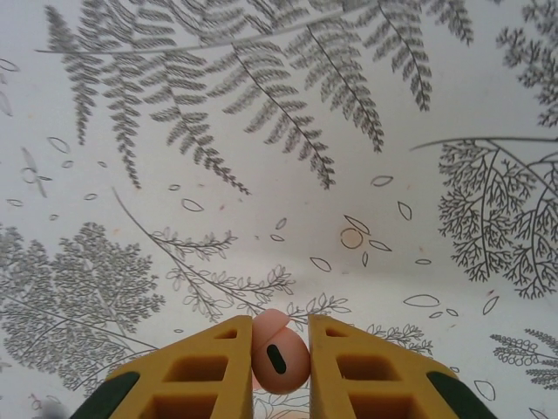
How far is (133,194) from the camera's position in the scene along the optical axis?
0.13m

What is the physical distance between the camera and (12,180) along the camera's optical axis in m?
0.14

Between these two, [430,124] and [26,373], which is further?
[26,373]

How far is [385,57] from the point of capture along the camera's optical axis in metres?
0.10

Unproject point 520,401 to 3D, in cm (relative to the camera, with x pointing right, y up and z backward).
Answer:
(8.2, -6.6, -11.6)

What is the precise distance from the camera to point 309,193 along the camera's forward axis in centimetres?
11.7

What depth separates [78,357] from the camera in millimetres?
156

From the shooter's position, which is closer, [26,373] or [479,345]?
[479,345]

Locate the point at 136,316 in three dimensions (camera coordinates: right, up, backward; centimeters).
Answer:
(-6.0, -4.5, -14.4)

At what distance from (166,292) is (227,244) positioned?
3.5 cm

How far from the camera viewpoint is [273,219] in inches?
4.79

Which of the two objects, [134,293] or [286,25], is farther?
[134,293]

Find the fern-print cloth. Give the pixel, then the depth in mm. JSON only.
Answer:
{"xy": [288, 175], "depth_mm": 117}

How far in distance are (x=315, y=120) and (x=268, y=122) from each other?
0.051ft

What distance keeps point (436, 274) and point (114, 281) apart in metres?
0.12

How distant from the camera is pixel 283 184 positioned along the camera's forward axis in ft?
0.39

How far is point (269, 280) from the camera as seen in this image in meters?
0.13

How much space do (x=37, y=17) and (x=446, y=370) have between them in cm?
16.8
